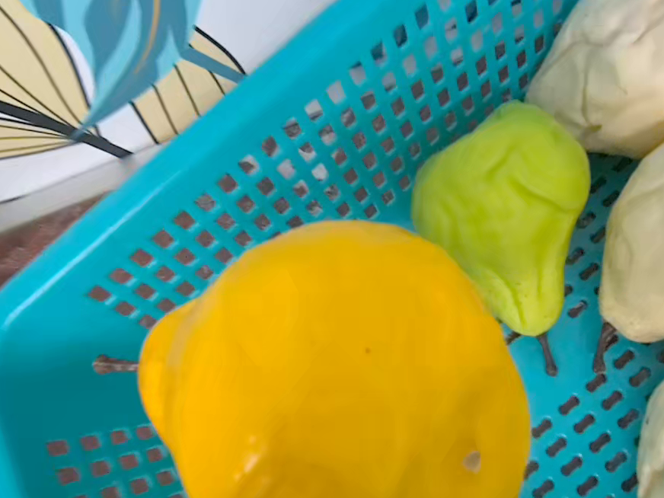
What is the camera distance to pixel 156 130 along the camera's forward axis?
35.2cm

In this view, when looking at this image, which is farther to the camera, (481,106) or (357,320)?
(481,106)

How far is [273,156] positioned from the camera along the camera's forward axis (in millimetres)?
205

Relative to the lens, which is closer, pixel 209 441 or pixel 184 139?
pixel 209 441

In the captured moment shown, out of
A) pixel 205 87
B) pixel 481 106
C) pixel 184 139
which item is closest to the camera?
pixel 184 139

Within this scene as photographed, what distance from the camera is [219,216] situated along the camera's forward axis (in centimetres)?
21.0

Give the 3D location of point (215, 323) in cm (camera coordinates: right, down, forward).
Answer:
(-1.9, 1.2, 8.5)

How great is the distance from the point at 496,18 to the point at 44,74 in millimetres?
242

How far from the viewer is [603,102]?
202mm

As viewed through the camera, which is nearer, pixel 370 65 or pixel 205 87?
pixel 370 65

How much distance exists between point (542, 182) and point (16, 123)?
0.995ft

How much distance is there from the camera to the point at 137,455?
0.210 meters

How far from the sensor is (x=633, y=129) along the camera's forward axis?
0.200 metres

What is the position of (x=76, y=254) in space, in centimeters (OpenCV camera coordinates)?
(-9.2, 0.2, 18.8)

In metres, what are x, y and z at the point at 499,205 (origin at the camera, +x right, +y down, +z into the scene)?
(0.064, -0.015, 0.195)

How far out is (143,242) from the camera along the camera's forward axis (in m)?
0.198

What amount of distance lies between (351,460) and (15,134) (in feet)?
1.106

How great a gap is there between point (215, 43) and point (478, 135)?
0.171 m

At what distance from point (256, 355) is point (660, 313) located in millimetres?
171

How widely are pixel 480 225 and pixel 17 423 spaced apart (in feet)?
0.592

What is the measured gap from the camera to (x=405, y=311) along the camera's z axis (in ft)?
0.272

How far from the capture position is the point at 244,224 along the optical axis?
0.217 metres

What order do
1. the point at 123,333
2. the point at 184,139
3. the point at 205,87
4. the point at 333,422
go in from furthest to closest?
the point at 205,87, the point at 123,333, the point at 184,139, the point at 333,422
